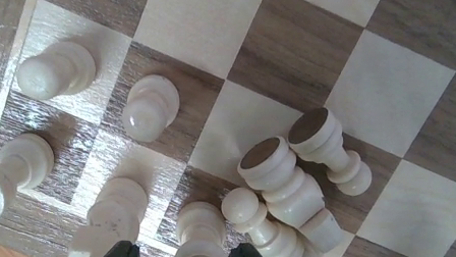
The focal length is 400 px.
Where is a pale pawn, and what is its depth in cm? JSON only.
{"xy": [316, 139], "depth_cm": 11.0}
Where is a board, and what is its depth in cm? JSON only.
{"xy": [281, 1], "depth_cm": 11.4}
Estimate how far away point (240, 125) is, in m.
0.125
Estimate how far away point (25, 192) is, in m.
0.135
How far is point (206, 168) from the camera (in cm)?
12.9
